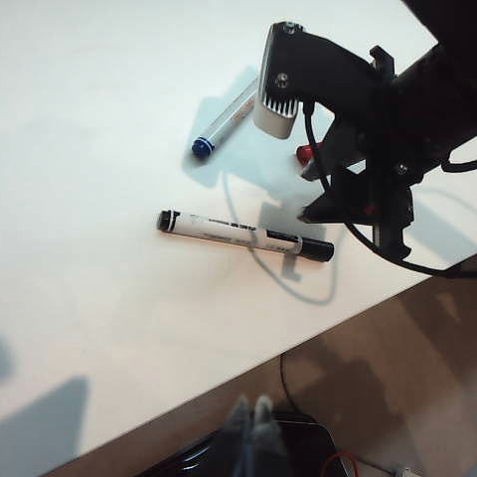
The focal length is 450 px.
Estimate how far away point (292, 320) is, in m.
0.362
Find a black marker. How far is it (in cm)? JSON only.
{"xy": [173, 223], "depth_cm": 32.4}
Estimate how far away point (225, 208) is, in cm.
36.1
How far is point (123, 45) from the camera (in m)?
0.357
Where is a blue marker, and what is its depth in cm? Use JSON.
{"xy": [224, 124], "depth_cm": 37.4}
